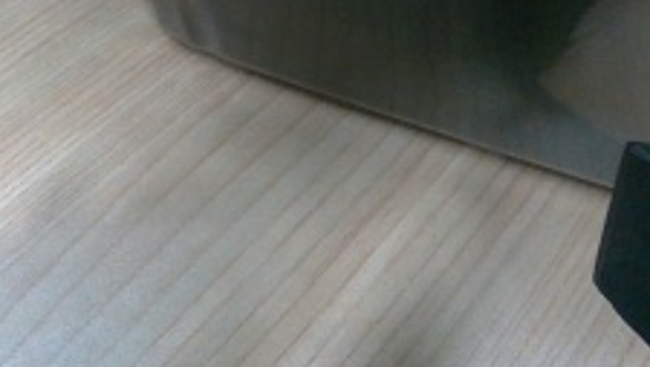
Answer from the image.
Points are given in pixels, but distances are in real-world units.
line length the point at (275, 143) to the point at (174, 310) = 4.9 cm
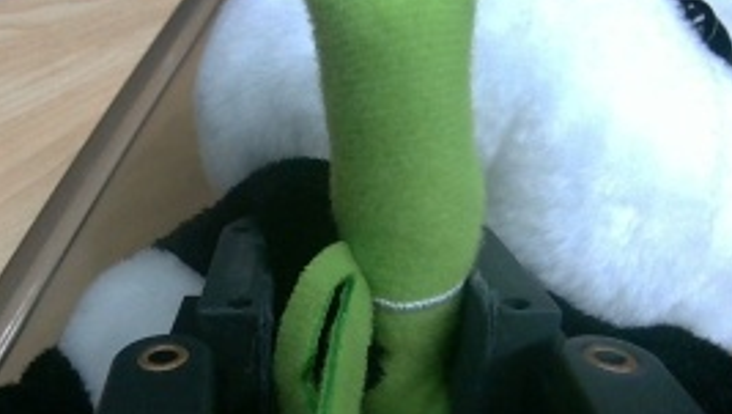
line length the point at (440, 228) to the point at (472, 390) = 2.3 cm
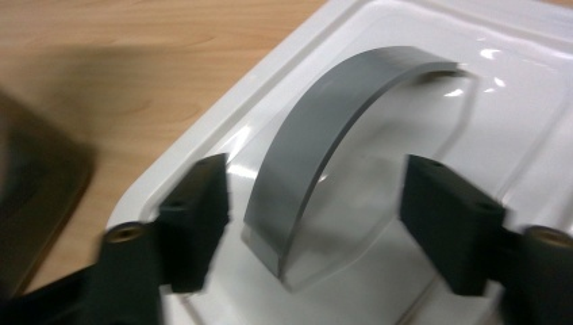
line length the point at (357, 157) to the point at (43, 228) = 18.3 cm
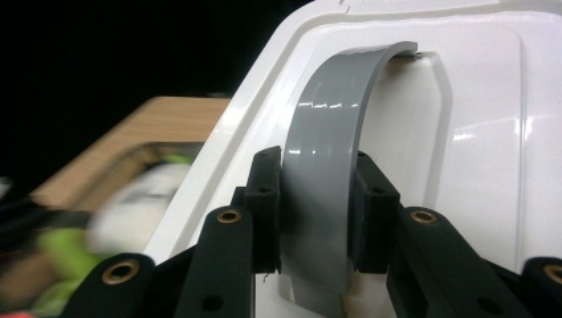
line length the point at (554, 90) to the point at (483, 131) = 3.4 cm
